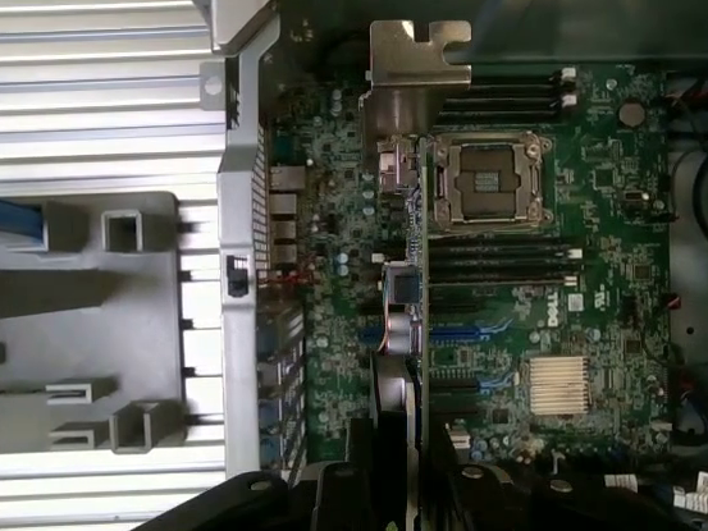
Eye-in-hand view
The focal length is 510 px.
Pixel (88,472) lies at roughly 0.413 m from the camera.
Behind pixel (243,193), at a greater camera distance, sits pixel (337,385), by 0.148 m.
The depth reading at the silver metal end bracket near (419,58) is 0.145 m.
